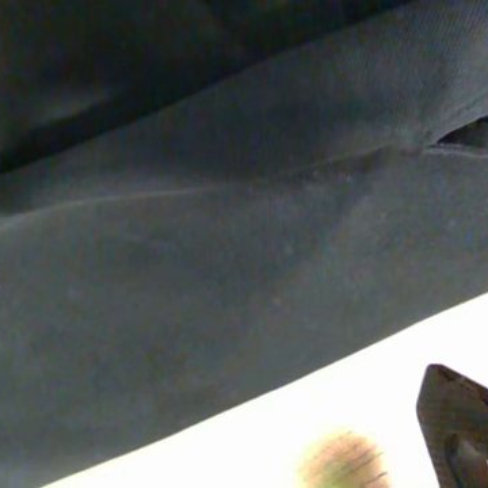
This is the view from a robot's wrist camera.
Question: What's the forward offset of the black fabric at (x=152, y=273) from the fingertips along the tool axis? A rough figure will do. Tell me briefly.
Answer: Approximately 7 cm.

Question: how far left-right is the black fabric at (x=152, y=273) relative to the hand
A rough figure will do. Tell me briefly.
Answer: I'd say 2 cm to the left.

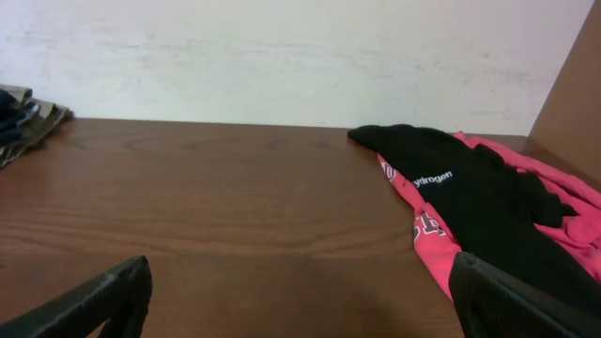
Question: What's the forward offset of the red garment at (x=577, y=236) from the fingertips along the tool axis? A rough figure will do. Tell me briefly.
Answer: Approximately 21 cm.

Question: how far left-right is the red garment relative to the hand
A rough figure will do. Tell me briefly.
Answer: I'd say 32 cm to the right.

